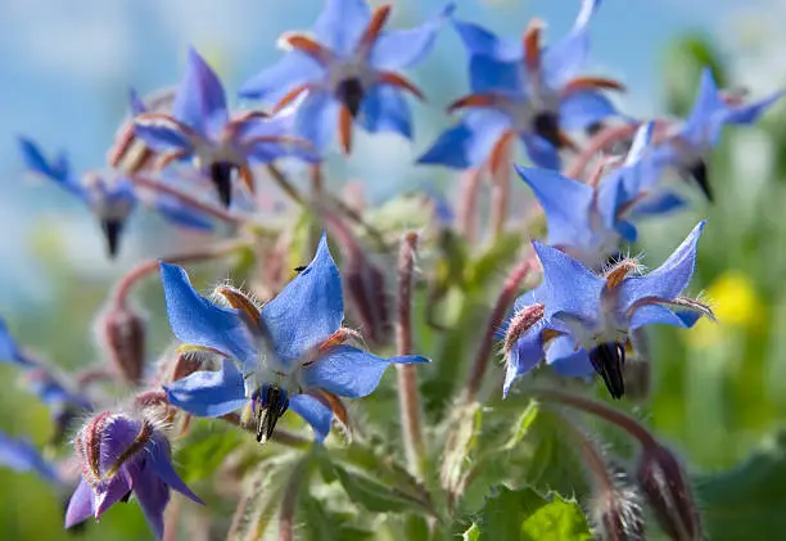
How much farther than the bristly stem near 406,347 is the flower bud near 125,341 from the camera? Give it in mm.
31
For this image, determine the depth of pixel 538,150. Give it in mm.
195
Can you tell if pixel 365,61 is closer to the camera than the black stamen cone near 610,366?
No.
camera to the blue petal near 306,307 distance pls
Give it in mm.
152
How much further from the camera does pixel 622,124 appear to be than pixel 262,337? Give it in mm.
45
